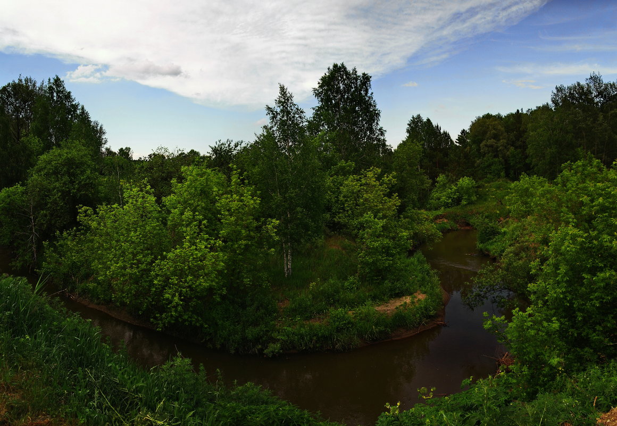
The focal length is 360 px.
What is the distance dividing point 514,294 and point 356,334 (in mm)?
11098

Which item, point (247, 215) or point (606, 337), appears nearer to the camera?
point (606, 337)

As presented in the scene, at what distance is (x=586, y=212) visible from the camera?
1232 cm

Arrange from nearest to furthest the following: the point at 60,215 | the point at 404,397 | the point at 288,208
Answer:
the point at 404,397 → the point at 288,208 → the point at 60,215

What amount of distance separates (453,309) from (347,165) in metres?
13.7

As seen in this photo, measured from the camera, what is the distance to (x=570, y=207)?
14227mm

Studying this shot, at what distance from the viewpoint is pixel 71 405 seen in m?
6.09

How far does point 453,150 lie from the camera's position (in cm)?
6050

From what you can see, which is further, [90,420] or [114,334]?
[114,334]

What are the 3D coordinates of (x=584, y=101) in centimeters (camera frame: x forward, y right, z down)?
(4816, 3736, -1503)

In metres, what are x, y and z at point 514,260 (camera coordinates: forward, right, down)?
(19.33, 11.18, 2.60)

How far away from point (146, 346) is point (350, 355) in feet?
32.5

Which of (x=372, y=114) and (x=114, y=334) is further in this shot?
(x=372, y=114)

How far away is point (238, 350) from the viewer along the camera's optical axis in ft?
54.2

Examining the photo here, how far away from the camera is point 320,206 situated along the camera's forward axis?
2161 centimetres

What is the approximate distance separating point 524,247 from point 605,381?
13.6 meters

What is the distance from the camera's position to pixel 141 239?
17297mm

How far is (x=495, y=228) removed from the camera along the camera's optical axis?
32.0 meters

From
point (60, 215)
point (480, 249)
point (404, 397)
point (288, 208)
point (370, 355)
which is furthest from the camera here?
point (480, 249)

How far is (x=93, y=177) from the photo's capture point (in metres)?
28.2

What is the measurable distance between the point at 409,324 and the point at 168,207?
1399cm

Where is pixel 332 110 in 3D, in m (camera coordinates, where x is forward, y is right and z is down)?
(33.31, 2.26, -9.60)

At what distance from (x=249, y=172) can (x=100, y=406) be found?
1581cm
